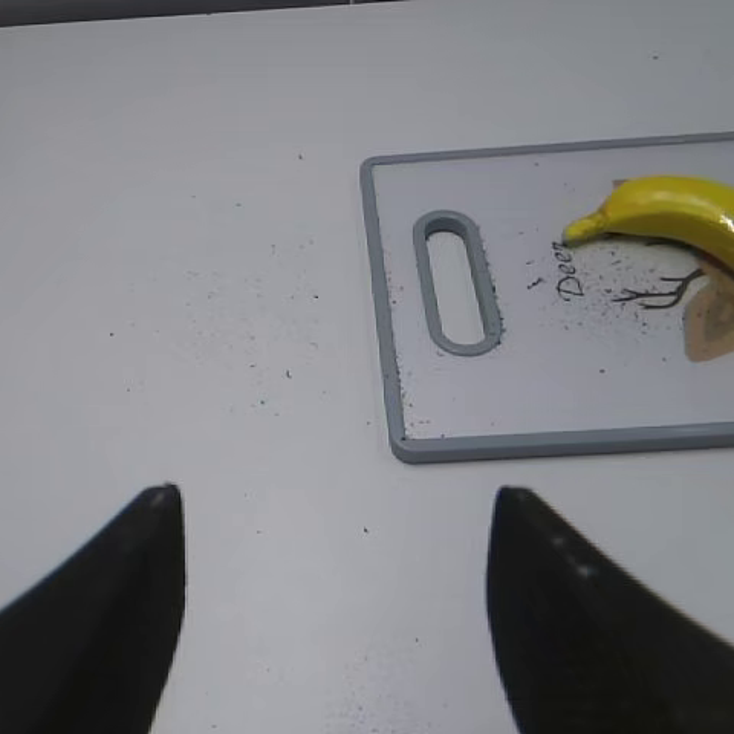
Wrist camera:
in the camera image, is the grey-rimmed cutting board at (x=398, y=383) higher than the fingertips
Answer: Yes.
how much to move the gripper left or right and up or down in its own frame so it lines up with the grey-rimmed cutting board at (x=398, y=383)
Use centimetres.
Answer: Right 4 centimetres, then down 9 centimetres.
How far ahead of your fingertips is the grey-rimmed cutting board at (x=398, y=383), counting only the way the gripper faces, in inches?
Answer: 10 inches.
